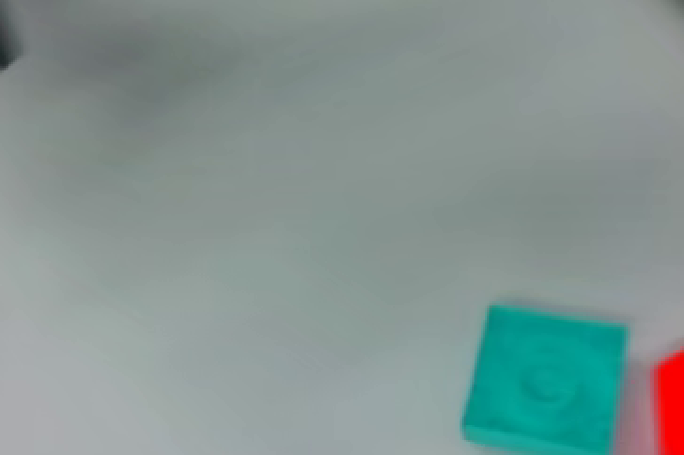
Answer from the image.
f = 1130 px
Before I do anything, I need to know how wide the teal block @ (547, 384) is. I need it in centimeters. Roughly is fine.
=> 3 centimeters
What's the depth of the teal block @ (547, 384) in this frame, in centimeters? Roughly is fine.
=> 26 centimeters
